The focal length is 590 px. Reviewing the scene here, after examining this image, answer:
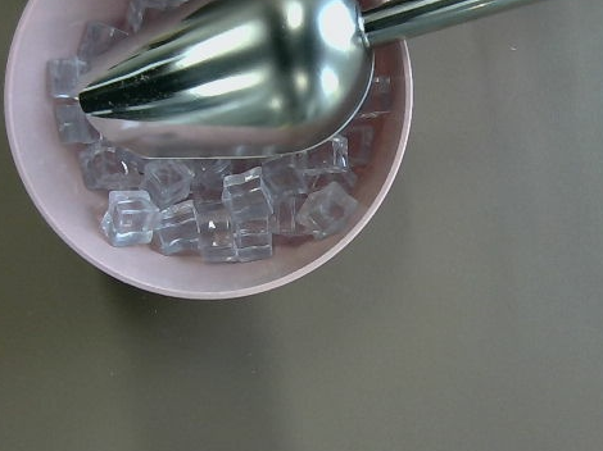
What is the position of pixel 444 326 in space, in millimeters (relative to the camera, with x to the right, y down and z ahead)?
(92, 65, 375)

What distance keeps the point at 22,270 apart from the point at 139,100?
0.548ft

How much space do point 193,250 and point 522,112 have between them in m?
0.22

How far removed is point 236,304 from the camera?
1.262ft

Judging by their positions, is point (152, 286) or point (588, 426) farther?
point (588, 426)

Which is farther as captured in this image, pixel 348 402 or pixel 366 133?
pixel 348 402

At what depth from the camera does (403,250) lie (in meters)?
0.38

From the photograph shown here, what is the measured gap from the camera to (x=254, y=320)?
1.257ft

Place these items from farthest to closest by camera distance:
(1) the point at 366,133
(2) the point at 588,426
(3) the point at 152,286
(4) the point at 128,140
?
(2) the point at 588,426, (1) the point at 366,133, (4) the point at 128,140, (3) the point at 152,286

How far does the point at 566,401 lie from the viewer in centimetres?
36.8

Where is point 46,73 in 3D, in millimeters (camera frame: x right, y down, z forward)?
(-132, -79, 317)

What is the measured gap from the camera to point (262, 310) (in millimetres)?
383

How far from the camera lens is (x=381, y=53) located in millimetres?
300

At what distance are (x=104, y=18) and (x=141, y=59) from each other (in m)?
0.06

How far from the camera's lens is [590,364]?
367 millimetres

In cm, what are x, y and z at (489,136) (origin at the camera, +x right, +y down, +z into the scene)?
(12.1, -5.7, 37.6)

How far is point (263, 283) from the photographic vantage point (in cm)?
29.0

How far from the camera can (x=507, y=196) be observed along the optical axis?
14.73 inches

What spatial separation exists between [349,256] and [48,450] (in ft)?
0.76

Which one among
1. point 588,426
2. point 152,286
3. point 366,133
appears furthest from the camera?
point 588,426

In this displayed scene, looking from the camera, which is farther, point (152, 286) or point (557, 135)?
point (557, 135)

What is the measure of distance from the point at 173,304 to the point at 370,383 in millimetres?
136

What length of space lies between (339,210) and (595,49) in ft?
0.68
